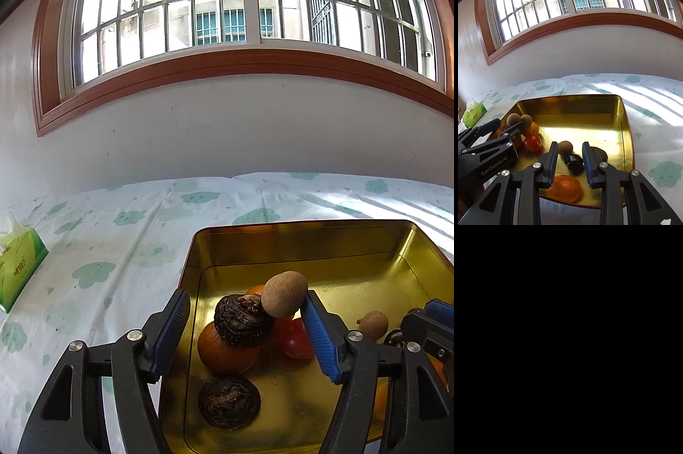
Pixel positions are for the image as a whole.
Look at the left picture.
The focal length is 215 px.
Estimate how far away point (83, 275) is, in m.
0.208
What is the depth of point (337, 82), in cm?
38.4
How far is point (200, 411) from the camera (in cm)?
10.6
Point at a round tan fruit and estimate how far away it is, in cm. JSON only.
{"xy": [285, 294], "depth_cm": 10.2}
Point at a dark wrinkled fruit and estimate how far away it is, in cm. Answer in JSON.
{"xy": [243, 325], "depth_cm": 11.0}
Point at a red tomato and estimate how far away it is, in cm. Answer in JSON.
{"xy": [297, 339], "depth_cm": 12.7}
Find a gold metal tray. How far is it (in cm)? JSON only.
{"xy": [313, 241], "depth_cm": 20.3}
